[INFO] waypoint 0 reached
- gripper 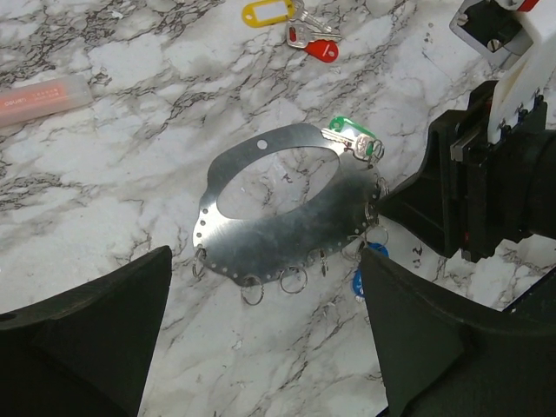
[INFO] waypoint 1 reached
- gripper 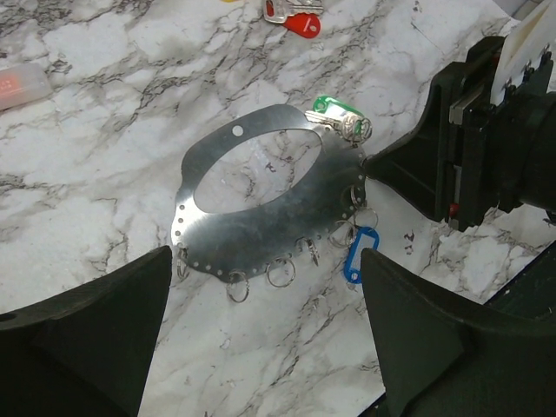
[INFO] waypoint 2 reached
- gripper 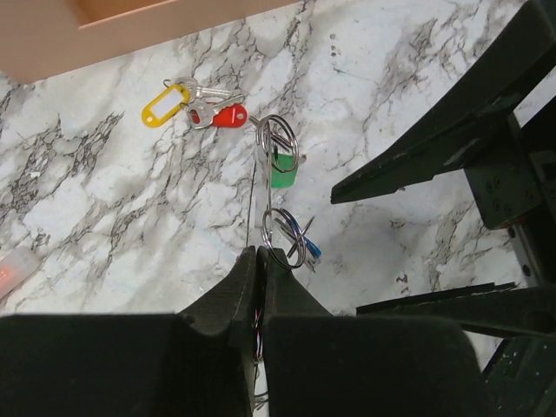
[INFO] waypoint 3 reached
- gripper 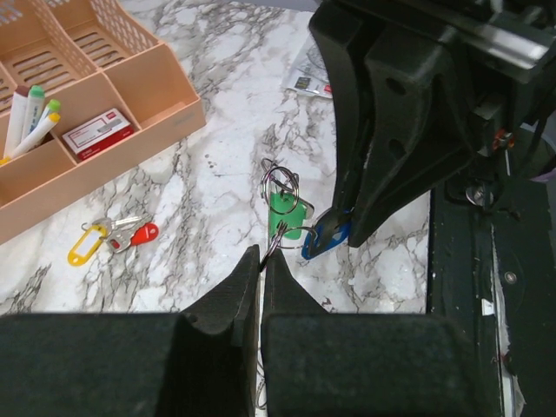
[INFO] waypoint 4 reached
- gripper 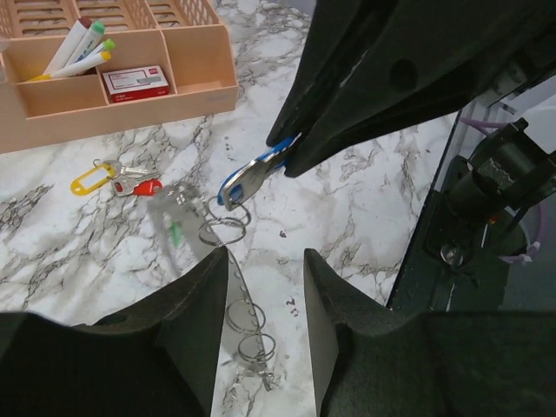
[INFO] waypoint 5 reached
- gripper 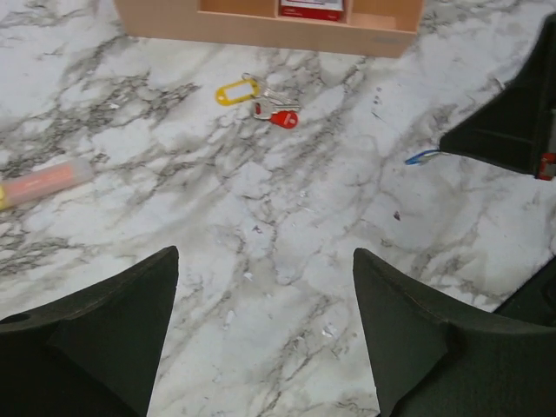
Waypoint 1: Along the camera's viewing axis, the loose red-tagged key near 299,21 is 286 mm out.
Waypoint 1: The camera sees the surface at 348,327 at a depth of 279 mm.
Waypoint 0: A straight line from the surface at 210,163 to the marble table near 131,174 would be 63 mm long.
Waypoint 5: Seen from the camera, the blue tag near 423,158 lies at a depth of 389 mm.
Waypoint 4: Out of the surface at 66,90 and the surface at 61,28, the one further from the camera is the surface at 61,28.
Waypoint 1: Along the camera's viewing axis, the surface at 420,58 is 311 mm out.
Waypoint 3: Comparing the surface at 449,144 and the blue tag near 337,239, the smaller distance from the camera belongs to the surface at 449,144.
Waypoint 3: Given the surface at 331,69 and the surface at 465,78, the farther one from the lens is the surface at 331,69.
